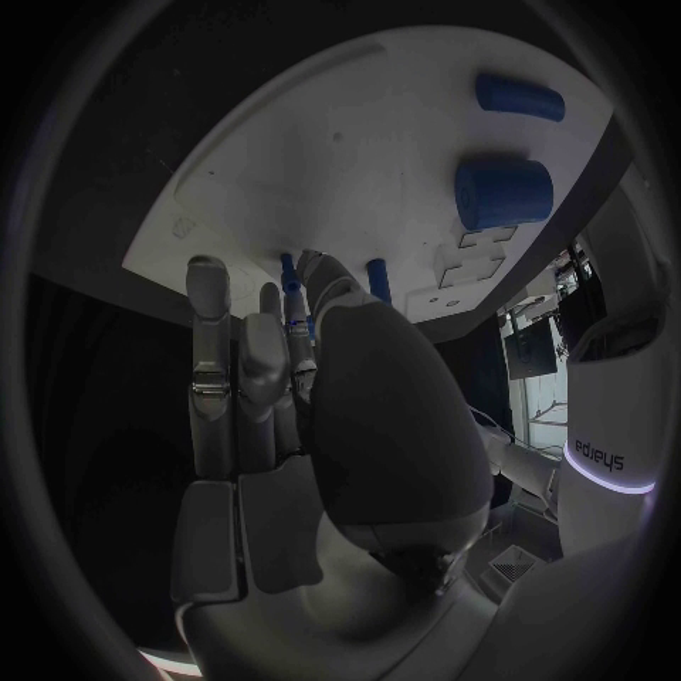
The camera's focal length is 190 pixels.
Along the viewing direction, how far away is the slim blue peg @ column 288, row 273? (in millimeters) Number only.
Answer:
119
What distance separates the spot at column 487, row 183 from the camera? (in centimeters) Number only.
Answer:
6.6
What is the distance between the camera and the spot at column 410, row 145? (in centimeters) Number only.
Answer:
7.4
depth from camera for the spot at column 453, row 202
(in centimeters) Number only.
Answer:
10.6
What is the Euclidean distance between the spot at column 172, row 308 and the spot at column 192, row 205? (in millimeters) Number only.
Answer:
178
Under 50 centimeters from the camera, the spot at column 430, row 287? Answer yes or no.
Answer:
Yes
